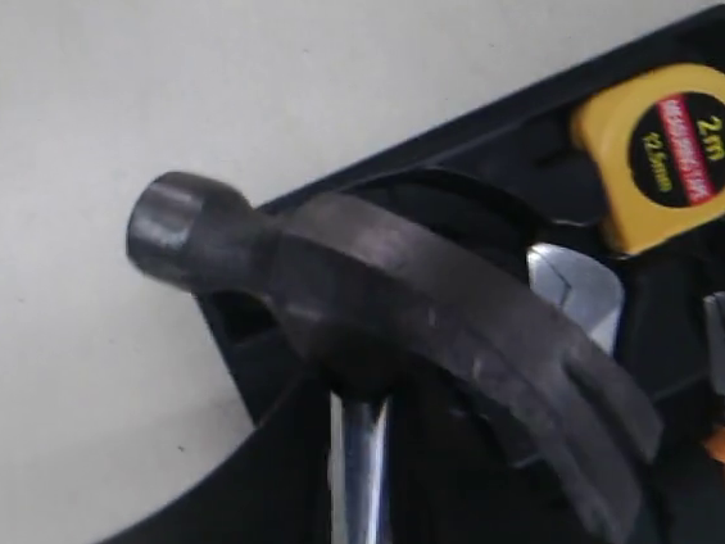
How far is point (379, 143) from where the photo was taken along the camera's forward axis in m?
0.24

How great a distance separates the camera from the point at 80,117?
0.754ft

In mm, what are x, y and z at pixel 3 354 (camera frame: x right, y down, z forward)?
(-134, 31, 234)

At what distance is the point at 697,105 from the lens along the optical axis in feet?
0.73

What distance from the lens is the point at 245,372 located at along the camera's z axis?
21.6 cm

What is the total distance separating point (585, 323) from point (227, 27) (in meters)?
0.17

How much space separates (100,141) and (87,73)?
0.97 inches

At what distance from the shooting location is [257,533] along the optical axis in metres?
0.06

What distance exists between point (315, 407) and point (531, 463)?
164mm

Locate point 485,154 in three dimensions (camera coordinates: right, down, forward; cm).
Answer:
(4.2, -4.1, 21.9)

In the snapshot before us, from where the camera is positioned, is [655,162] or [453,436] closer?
[453,436]

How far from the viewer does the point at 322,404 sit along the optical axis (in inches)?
3.96

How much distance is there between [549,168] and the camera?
0.22m

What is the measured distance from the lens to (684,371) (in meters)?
0.24

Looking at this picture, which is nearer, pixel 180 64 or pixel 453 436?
pixel 453 436

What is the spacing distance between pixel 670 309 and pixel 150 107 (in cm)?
20.4

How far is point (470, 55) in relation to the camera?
24.4 centimetres

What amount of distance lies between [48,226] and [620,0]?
0.23m

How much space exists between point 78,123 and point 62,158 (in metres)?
0.01

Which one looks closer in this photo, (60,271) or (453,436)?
(453,436)

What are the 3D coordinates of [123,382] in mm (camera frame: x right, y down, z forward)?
(-91, 42, 240)
